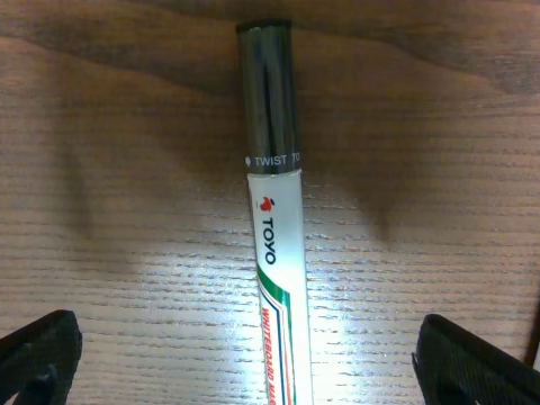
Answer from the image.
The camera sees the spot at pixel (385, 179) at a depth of 11 centimetres.
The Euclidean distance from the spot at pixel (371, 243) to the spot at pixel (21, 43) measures 12 centimetres.
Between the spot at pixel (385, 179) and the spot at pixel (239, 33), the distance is 6 centimetres.
